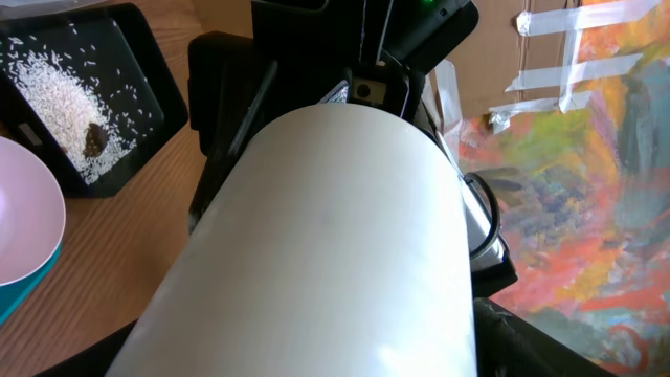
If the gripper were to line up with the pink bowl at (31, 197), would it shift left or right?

left

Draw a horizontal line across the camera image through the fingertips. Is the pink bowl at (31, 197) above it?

yes

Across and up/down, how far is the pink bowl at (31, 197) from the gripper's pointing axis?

left by 11.0 inches; down by 2.7 inches

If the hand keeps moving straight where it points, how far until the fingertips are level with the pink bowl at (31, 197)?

approx. 8.0 inches

